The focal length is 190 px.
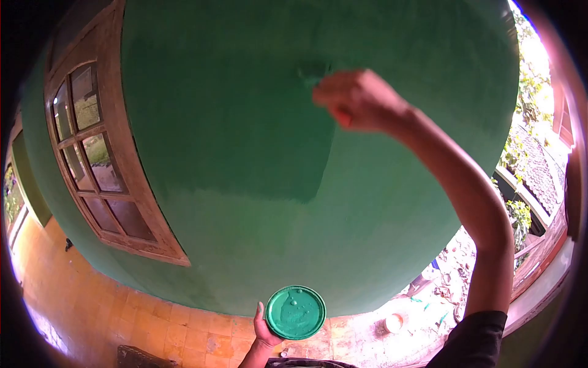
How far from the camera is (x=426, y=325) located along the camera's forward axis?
3.569 ft

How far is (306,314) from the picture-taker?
0.469 meters

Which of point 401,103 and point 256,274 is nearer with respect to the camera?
point 401,103

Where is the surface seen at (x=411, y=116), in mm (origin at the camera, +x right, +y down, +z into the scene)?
(159, -102, 198)

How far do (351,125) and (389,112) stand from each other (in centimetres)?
5.6

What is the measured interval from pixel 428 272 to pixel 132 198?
81.14 inches

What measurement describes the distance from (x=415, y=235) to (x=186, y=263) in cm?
99.4

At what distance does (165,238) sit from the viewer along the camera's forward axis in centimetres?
62.5

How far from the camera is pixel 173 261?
72.6 cm

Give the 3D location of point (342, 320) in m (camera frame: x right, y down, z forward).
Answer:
(0.415, 1.053, 1.265)

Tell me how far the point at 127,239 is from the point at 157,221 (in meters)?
0.399

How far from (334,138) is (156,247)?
86.6 centimetres

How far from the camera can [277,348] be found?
1056mm

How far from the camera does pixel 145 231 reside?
25.75 inches

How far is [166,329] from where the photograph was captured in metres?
0.964

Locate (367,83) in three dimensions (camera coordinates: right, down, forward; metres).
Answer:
(0.093, -0.136, 0.190)

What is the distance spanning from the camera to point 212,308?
1.198 metres

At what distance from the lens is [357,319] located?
49.48 inches

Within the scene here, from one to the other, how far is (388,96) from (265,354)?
621mm
